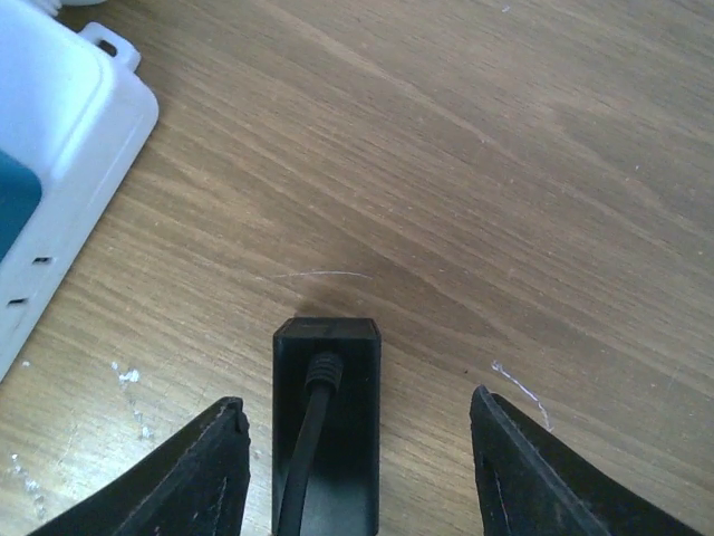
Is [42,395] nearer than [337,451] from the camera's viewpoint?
No

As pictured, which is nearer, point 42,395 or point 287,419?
point 287,419

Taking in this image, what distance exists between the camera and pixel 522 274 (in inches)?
5.33

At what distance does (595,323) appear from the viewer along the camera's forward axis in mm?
137

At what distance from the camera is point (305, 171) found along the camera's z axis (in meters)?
0.13

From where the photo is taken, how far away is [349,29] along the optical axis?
0.432 ft

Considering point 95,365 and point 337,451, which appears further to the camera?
point 95,365

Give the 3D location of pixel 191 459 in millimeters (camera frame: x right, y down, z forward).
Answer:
(-26, 30, 67)

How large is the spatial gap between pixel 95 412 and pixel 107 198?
6.6 centimetres

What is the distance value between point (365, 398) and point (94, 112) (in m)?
0.09

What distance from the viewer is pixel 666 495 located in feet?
0.46

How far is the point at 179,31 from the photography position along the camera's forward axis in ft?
0.43

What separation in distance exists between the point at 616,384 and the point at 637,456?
0.02 metres

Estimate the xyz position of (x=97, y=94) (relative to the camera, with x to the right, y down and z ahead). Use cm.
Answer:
(-6.0, -4.1, 10.0)

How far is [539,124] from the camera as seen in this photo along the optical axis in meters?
0.13

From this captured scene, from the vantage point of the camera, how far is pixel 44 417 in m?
0.13

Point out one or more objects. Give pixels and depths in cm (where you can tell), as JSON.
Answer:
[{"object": "black plug", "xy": [326, 436]}, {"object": "wooden table", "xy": [502, 168], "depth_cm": 13.4}]
